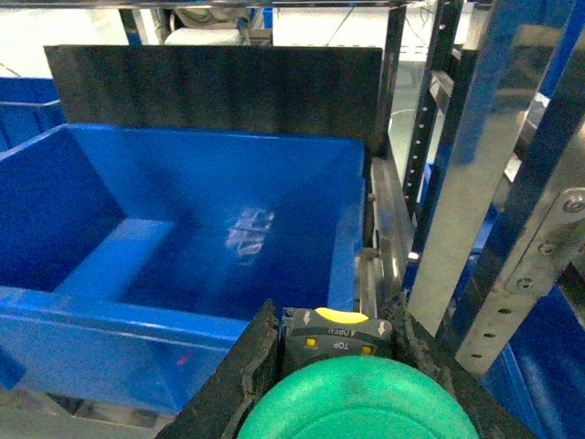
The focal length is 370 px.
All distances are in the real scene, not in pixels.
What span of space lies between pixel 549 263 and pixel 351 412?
34.9 cm

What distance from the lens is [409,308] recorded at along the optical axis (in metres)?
0.35

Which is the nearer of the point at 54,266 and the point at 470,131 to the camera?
the point at 470,131

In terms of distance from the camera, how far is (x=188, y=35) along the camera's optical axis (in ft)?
6.86

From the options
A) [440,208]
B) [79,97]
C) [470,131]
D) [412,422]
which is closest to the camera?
[412,422]

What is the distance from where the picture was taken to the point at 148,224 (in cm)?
63.7

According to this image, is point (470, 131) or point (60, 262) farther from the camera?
point (60, 262)

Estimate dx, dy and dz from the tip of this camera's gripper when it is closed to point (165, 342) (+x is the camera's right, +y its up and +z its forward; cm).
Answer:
(-10.2, -5.7, 15.1)

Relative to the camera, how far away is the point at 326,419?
61mm

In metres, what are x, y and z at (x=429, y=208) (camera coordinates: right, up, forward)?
(0.101, 0.014, 0.288)

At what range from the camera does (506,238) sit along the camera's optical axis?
33.7cm

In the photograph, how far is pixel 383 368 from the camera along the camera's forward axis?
0.07 metres

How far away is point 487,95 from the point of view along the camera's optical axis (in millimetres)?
211

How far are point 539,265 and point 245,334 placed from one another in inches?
13.69

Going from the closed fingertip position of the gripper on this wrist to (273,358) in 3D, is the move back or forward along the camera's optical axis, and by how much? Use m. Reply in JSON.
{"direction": "back", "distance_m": 0.025}

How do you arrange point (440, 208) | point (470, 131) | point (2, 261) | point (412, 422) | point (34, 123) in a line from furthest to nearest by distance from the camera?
1. point (34, 123)
2. point (2, 261)
3. point (440, 208)
4. point (470, 131)
5. point (412, 422)

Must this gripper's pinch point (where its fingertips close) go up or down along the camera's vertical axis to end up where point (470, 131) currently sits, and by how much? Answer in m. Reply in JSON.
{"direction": "up", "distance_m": 0.082}

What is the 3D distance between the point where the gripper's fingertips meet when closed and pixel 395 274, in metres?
0.47

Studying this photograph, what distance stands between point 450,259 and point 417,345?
9.74 inches

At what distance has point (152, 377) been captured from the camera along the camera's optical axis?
1.031ft

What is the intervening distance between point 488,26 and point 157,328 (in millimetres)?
267

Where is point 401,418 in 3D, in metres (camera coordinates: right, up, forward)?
(0.017, -0.032, 0.062)

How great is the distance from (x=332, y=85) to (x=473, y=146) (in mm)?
296

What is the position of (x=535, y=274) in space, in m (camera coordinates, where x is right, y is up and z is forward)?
(0.222, -0.045, 0.345)

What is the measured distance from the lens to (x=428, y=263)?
1.014 ft

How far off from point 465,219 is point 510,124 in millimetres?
75

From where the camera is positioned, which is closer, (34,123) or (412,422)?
(412,422)
